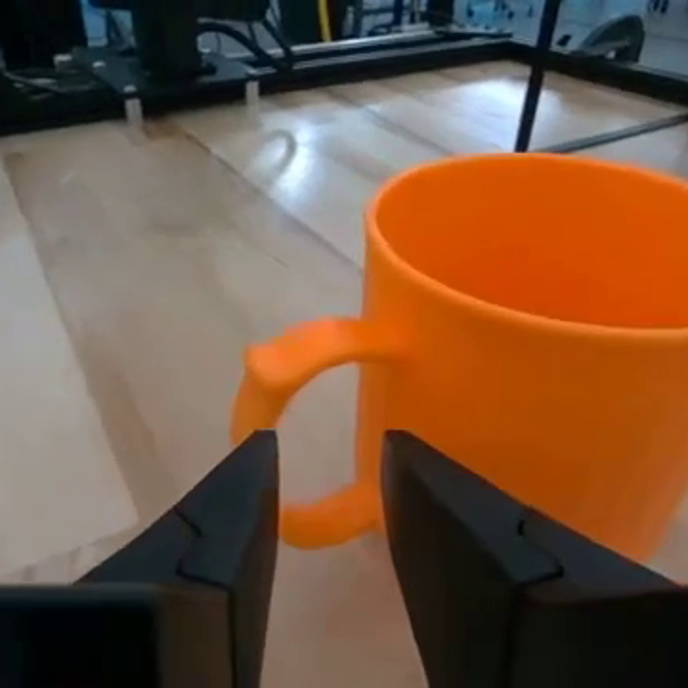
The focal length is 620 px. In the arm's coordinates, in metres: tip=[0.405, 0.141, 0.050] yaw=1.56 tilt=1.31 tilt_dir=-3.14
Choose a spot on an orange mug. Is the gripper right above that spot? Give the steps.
Orange mug: pixel (583, 289)
Where the gripper would land: (333, 657)
Gap right in the image: about 0.059 m
Gap up in the image: about 0.047 m
Image right, in the arm's axes = (cos(yaw), sin(yaw)) = (cos(1.56), sin(1.56)) = (0.011, 1.000)
Image up, in the arm's axes = (-sin(yaw), cos(yaw)) = (-1.000, 0.011)
Move = gap right * image right + gap up * image up = 0.059 * (0.011, 1.000) + 0.047 * (-1.000, 0.011) = (-0.046, 0.060) m
New position = tip + move = (0.405, 0.141) + (-0.046, 0.060) = (0.359, 0.201) m
Distance to move = sqrt((-0.046)^2 + 0.060^2) = 0.076 m
Lined up (within 0.02 m)? 0.076 >= 0.02, so no
